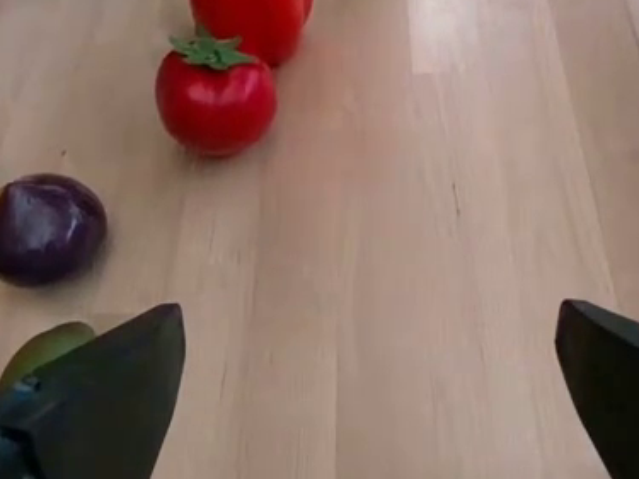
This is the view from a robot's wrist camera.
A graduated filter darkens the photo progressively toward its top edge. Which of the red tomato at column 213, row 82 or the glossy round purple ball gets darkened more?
the red tomato
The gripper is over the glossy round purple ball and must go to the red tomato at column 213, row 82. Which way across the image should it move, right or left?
right
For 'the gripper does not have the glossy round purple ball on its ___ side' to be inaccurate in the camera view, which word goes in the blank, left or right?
left
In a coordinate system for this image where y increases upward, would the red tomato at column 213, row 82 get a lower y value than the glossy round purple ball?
no
